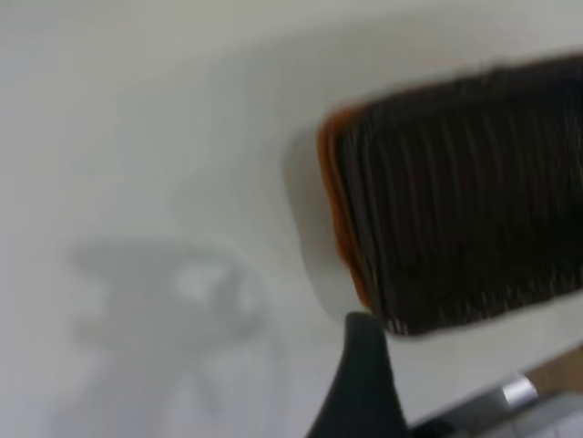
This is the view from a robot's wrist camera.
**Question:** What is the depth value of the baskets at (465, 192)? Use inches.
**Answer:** about 19.6 in

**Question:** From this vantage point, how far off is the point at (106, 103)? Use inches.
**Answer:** about 21.2 in

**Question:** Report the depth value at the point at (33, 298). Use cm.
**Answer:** about 51.1 cm

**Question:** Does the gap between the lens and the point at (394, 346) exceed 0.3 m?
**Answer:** yes

